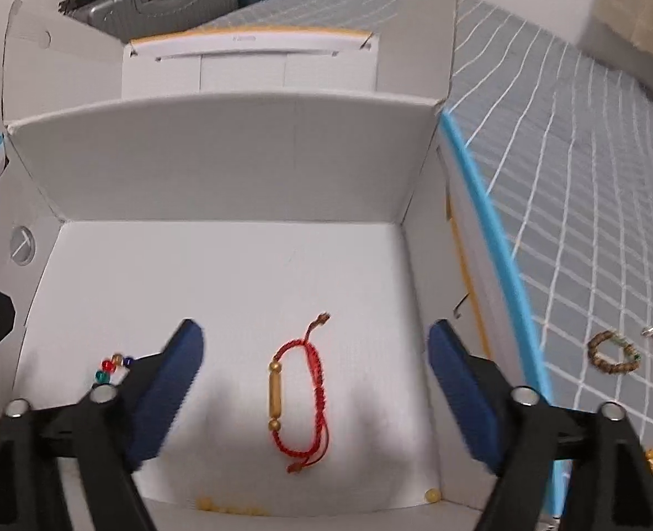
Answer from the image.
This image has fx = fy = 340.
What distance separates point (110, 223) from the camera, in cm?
26.4 cm
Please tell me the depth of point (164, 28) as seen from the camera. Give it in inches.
23.1 in
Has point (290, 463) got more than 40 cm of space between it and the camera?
no
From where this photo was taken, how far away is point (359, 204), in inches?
10.4 in
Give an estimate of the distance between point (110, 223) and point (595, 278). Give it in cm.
48.6 cm
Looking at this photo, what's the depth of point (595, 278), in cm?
27.8 cm
